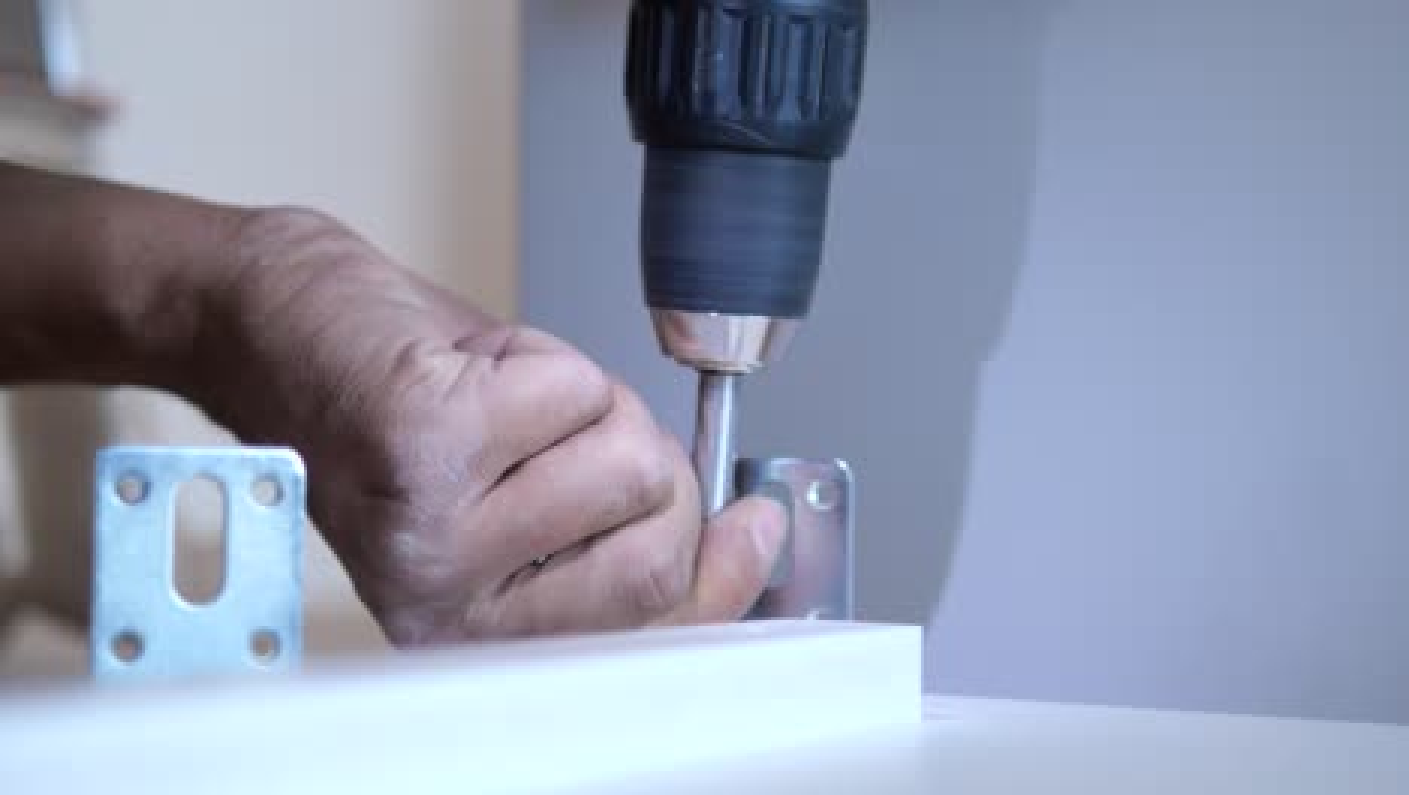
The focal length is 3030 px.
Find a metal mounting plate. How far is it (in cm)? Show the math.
Location: (149, 564)
Edge pixels: (164, 676), (230, 447)
Size in pixels = √((230 − 164)² + (676 − 447)²) = 238 px
Physical size ≈ 4.4 cm
Depth = focal length × physical size ÷ size in pixels = 3030 × 4.4 ÷ 238 = 56.0 cm
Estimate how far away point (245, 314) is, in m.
0.792
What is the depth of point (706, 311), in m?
0.748
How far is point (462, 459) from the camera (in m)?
0.721
